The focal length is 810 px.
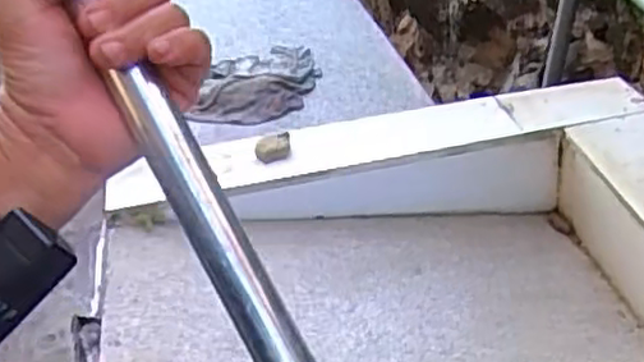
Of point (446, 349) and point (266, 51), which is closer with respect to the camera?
point (446, 349)

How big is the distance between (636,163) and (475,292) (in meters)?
0.217

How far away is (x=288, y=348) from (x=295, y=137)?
1.849 ft

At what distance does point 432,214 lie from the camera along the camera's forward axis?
3.035 ft

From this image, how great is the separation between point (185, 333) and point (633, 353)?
0.412 metres

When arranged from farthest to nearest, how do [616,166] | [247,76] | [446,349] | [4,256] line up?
[247,76] → [616,166] → [446,349] → [4,256]

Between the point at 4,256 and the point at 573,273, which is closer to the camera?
the point at 4,256

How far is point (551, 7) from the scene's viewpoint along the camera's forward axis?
1.252 metres

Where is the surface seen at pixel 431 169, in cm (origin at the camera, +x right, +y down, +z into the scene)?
(12.1, -1.3, 89.3)

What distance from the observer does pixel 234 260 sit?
1.234 ft

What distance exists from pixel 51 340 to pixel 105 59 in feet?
1.292

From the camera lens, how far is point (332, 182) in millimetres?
877

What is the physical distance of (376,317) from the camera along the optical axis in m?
0.762

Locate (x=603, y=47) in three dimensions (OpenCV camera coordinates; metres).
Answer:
(0.399, -0.189, 1.114)

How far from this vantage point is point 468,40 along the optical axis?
5.288 feet

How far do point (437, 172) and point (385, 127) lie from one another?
8.6 cm

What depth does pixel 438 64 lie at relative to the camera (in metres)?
1.898

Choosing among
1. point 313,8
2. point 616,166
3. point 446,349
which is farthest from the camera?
point 313,8

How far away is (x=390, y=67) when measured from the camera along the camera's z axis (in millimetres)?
1347

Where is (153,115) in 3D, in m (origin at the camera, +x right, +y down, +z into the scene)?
(-0.078, -0.031, 0.390)

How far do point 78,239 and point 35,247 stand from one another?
48.7 cm

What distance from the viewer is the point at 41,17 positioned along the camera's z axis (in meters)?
0.385

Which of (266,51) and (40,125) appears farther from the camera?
(266,51)
